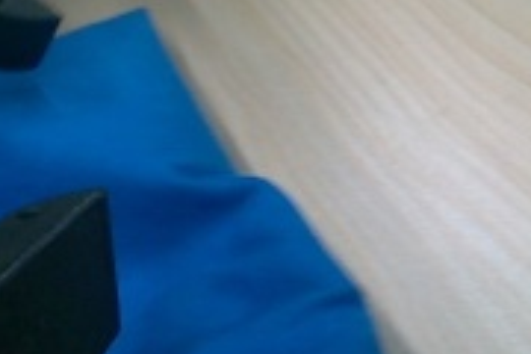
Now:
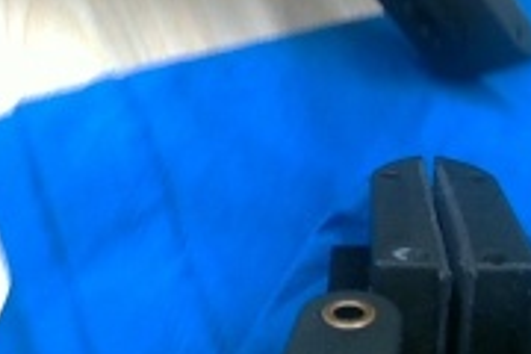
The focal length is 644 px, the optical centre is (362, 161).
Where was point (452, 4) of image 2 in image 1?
moved
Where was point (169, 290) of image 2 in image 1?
out of view
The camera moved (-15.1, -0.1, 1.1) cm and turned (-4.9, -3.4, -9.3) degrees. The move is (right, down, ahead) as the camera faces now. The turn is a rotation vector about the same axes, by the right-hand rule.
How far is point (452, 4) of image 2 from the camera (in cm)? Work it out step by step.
Same point in image 1: it moved, so can't triangulate
Estimated depth ≈ 13.0 cm
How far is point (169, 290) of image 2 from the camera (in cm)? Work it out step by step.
Same point in image 1: out of view, so can't triangulate
Estimated depth ≈ 10.2 cm
